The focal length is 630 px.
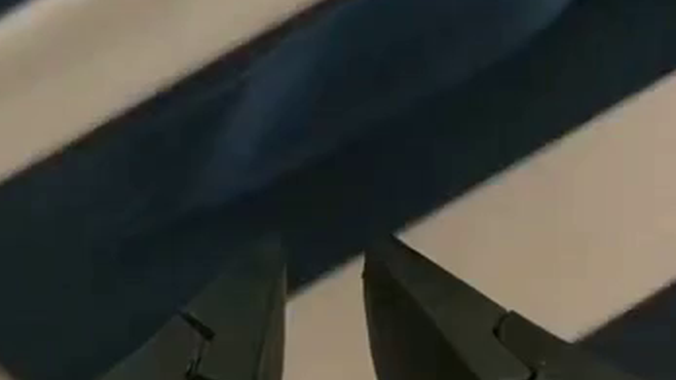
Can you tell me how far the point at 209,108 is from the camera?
0.436 feet

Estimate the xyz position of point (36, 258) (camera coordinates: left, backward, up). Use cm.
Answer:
(6.7, -13.4, -1.5)

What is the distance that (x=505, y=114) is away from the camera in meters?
0.158

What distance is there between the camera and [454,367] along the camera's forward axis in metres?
0.070

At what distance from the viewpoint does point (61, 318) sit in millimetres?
143

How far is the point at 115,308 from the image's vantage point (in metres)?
0.146

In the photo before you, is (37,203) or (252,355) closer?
(252,355)

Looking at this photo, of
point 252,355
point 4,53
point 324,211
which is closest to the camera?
point 252,355

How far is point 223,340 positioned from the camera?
6.7 centimetres

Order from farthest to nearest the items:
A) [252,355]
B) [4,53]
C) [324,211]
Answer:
[324,211], [4,53], [252,355]

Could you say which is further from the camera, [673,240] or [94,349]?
[673,240]

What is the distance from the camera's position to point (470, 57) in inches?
5.86

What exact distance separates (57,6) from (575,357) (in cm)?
10.5

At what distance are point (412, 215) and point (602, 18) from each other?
0.066 m

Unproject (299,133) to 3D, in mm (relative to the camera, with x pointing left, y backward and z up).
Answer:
(9, -141, 13)

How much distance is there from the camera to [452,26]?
5.69 inches

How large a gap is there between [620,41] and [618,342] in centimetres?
9.3

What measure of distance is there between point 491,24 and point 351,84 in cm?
3.6

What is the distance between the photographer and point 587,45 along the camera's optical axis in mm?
159

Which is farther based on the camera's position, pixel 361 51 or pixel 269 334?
pixel 361 51

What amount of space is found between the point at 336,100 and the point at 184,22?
0.123 ft

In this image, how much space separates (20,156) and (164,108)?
31 millimetres

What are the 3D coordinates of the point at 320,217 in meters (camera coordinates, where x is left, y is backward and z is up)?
(0.005, -0.152, -0.006)
